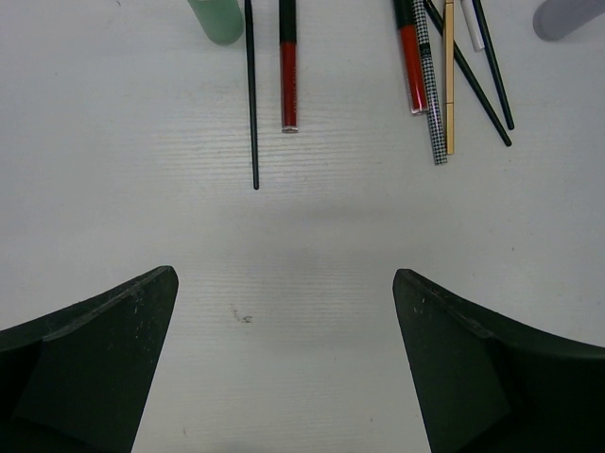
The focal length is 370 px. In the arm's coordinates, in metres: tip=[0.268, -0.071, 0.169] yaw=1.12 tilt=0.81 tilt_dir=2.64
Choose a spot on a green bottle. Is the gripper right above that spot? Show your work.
Green bottle: pixel (219, 16)
Spot straight below the gripper: (282, 238)
Error right in the image ≈ -0.042 m
Error up in the image ≈ 0.151 m
Image right, in the arm's axes = (cos(yaw), sin(yaw)) = (cos(1.12), sin(1.12)) = (0.436, 0.900)
Image up, in the arm's axes = (-sin(yaw), cos(yaw)) = (-0.900, 0.436)
Move = error right × image right + error up × image up = -0.042 × (0.436, 0.900) + 0.151 × (-0.900, 0.436) = (-0.154, 0.028) m
New position = tip + move = (0.268, -0.071) + (-0.154, 0.028) = (0.114, -0.043) m
Length of the move = √((-0.154)² + 0.028²) = 0.157 m
Lined up (within 0.02 m)? 0.157 ≥ 0.02, so no
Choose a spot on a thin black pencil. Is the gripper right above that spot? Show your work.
Thin black pencil: pixel (463, 61)
Spot straight below the gripper: (282, 238)
Error right in the image ≈ 0.142 m
Error up in the image ≈ 0.141 m
Image right, in the arm's axes = (cos(yaw), sin(yaw)) = (cos(1.12), sin(1.12)) = (0.436, 0.900)
Image up, in the arm's axes = (-sin(yaw), cos(yaw)) = (-0.900, 0.436)
Move = error right × image right + error up × image up = 0.142 × (0.436, 0.900) + 0.141 × (-0.900, 0.436) = (-0.065, 0.189) m
New position = tip + move = (0.268, -0.071) + (-0.065, 0.189) = (0.203, 0.118) m
Length of the move = √((-0.065)² + 0.189²) = 0.200 m
Lined up (within 0.02 m)? 0.200 ≥ 0.02, so no
